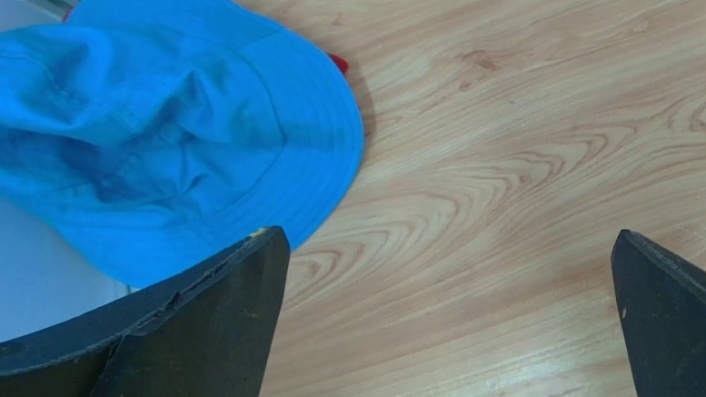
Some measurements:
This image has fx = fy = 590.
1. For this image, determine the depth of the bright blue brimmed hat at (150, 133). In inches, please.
14.5 inches
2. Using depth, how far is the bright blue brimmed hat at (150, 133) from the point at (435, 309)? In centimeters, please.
19.9 centimeters
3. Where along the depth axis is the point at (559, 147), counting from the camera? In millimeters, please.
348 millimeters
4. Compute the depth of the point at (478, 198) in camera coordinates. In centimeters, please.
36.4 centimeters
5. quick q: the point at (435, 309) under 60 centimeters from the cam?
Yes
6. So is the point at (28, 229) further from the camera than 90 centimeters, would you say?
No
